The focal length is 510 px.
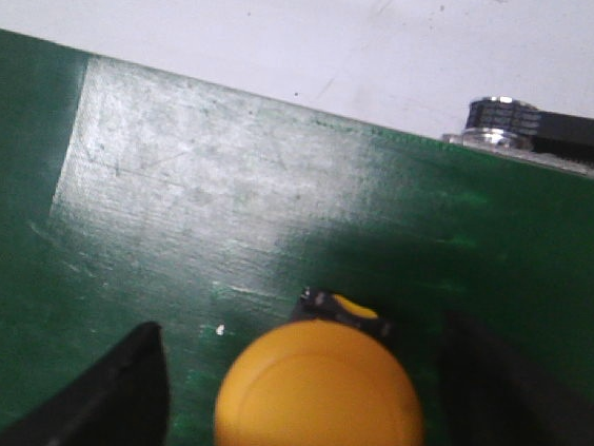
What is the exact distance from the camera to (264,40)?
25.1 centimetres

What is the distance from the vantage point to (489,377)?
0.286 ft

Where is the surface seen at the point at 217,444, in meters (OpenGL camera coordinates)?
(-0.016, -0.043, -0.102)

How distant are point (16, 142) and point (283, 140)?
9.3cm

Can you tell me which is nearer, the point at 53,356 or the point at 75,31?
the point at 53,356

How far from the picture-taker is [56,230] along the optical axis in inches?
7.00

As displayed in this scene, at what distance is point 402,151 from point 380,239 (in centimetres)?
3.0

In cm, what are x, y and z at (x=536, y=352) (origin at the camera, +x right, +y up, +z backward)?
(7.5, -4.1, -16.2)

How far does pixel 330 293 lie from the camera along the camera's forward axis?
165mm

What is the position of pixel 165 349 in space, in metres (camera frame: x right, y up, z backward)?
(-0.025, -0.024, -0.099)

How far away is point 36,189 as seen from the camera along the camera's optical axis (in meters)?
0.18

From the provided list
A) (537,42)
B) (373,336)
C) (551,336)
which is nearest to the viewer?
(373,336)

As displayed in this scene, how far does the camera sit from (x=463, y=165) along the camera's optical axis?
0.17 meters

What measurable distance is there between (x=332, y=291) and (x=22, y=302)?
10.4 cm

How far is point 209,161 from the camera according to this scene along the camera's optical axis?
0.574 ft

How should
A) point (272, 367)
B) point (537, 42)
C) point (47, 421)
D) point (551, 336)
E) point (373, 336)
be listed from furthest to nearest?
point (537, 42) > point (551, 336) > point (373, 336) > point (272, 367) > point (47, 421)

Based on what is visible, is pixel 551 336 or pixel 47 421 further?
pixel 551 336

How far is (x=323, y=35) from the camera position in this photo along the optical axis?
0.818ft

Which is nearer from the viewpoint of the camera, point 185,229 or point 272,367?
point 272,367

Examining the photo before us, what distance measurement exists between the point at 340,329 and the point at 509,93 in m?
0.18

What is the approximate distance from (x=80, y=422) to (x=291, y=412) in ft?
0.12

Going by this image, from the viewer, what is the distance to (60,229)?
0.583ft
